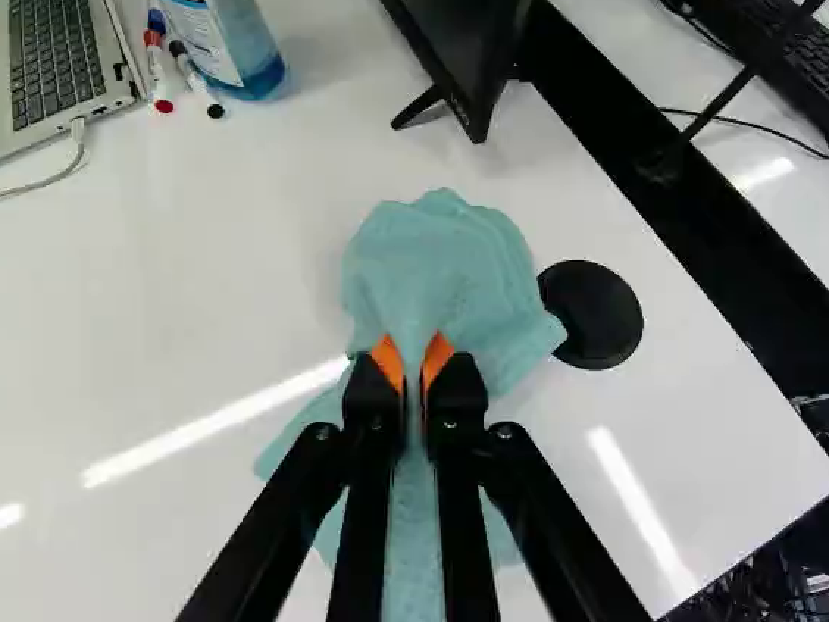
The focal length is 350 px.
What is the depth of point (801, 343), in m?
0.275
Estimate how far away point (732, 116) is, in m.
0.340
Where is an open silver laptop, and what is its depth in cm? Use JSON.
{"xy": [50, 41], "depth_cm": 39.5}
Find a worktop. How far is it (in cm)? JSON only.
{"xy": [146, 344], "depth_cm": 28.3}
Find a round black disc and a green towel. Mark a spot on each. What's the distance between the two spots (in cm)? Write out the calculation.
Round black disc: at (597, 315), depth ≈ 27.9 cm
Green towel: at (434, 271), depth ≈ 17.2 cm
Gap in the image plane ≈ 14.2 cm
Depth gap = 27.9 − 17.2 = 10.7 cm
Total distance = √(gap in the image plane² + depth gap²) = √(14.2² + 10.7²) = 17.8 cm
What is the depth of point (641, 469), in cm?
24.4
